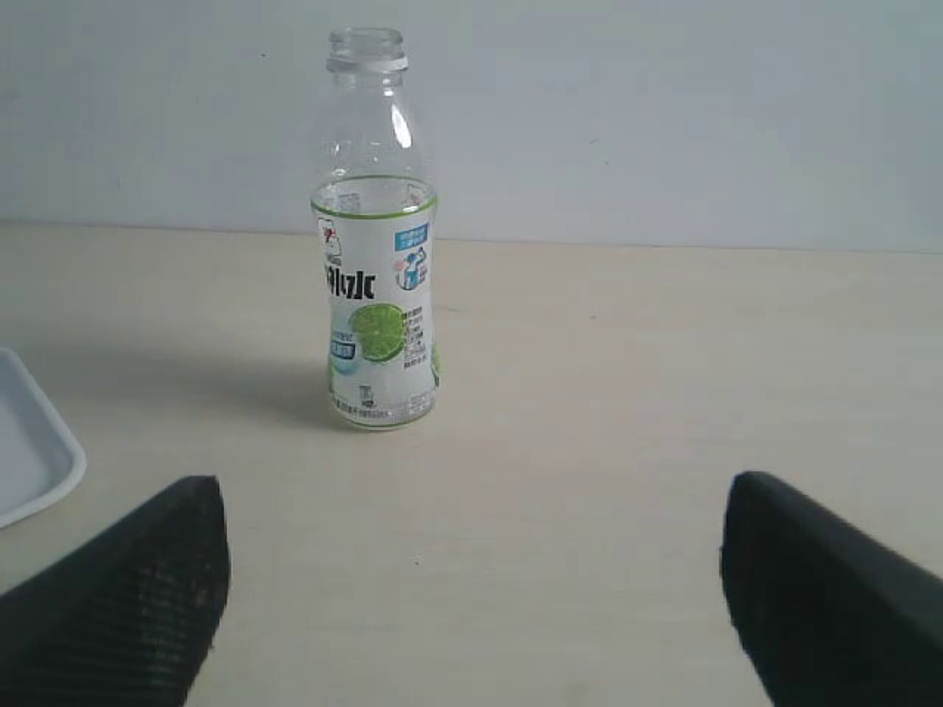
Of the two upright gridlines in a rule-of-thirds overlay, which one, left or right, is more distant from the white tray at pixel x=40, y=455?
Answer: right
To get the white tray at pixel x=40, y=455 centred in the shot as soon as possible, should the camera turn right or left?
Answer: left
